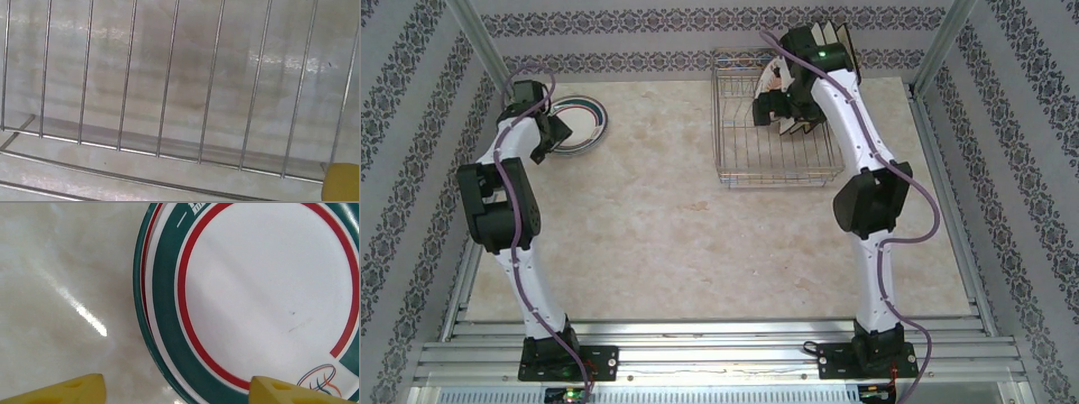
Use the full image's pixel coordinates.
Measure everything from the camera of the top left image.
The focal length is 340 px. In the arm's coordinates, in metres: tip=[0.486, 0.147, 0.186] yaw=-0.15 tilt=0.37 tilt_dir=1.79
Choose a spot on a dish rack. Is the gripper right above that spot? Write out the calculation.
Dish rack: at (137, 57)
Where the gripper would land: (185, 73)
Error right in the image ~ -0.037 m
Error up in the image ~ 0.012 m
Image right, in the arm's axes = (cos(yaw), sin(yaw)) = (cos(-0.15), sin(-0.15)) = (0.989, -0.149)
Image up, in the arm's axes = (-sin(yaw), cos(yaw)) = (0.149, 0.989)
Move = error right * image right + error up * image up = -0.037 * (0.989, -0.149) + 0.012 * (0.149, 0.989) = (-0.035, 0.017) m
New position = tip + move = (0.486, 0.147) + (-0.035, 0.017) = (0.451, 0.164) m
Distance to move = sqrt((-0.035)**2 + 0.017**2) = 0.039 m
Lined up (within 0.02 m)? 0.039 >= 0.02, so no
